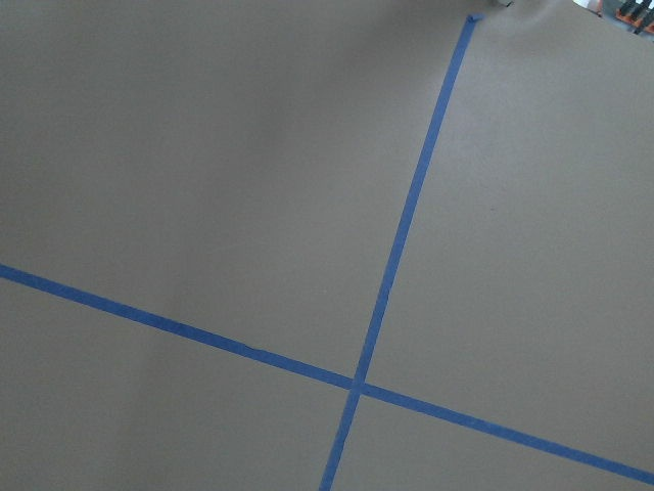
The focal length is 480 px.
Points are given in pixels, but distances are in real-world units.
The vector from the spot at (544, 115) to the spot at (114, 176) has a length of 0.390 m.
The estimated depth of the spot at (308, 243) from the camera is 0.412 m.
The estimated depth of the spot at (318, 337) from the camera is 0.407 m.
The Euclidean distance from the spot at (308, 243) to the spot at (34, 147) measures 0.239 m.
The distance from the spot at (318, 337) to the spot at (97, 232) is 0.202 m.
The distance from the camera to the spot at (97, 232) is 0.391 m.
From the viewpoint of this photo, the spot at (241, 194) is 0.408 m away.
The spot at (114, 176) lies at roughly 0.396 m from the camera.
